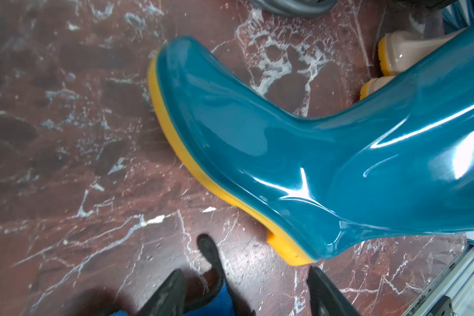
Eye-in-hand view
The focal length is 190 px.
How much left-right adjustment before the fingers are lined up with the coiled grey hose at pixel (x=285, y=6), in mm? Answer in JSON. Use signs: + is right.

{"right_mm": 47}

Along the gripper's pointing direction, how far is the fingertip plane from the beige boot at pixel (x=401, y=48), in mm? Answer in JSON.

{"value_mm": 288}

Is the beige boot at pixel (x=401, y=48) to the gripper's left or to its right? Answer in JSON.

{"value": "right"}

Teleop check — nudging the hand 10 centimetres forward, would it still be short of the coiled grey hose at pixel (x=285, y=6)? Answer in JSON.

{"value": true}

